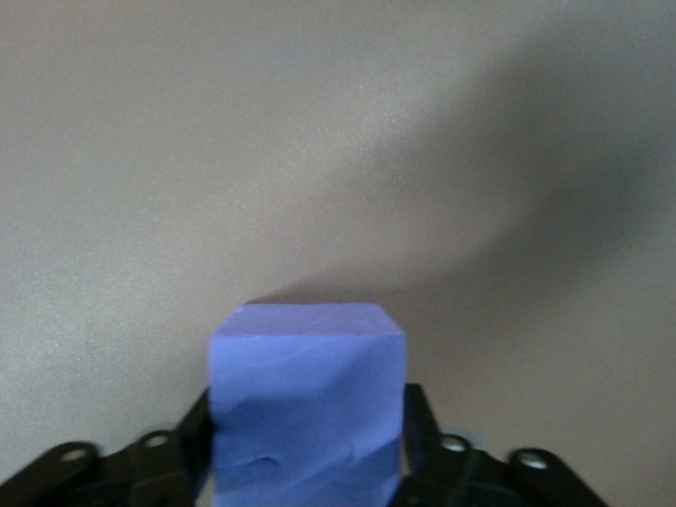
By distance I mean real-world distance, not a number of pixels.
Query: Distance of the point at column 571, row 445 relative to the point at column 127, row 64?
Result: 0.257 metres
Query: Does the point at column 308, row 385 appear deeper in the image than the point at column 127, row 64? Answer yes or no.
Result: no
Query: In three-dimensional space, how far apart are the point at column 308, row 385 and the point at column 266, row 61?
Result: 0.131 metres
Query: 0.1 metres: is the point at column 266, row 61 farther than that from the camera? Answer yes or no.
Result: yes
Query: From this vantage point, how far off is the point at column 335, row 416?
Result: 0.128 metres
